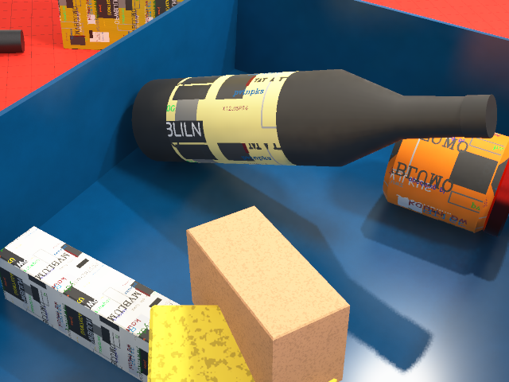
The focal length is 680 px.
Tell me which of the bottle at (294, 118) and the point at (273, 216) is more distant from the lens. the point at (273, 216)
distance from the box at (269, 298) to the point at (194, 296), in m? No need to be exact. approximately 0.09 meters
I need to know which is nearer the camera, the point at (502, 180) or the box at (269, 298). the box at (269, 298)
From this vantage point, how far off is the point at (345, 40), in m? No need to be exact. approximately 0.71 meters
